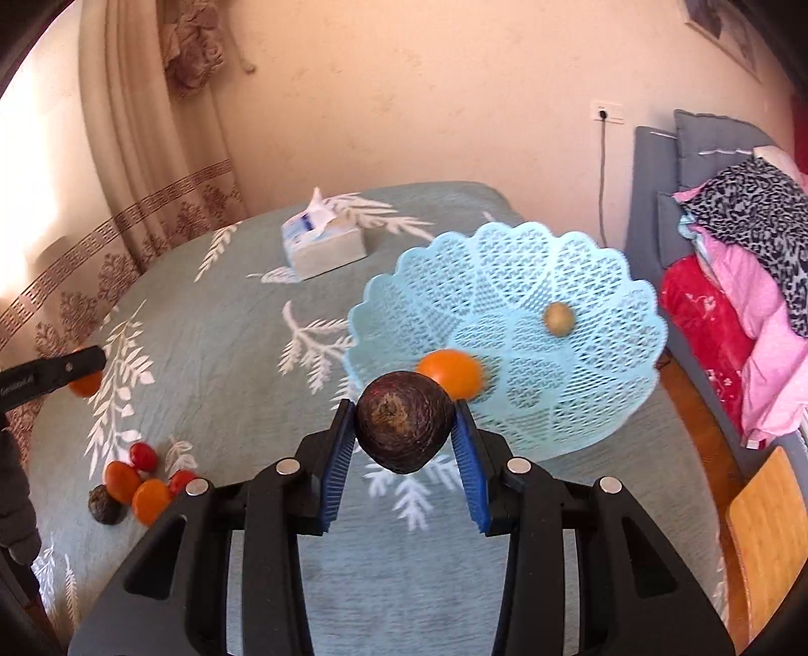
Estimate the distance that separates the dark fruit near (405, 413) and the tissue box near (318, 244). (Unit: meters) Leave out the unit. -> 0.300
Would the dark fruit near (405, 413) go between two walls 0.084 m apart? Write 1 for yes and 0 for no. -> 1
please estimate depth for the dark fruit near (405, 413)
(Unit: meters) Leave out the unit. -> 0.104
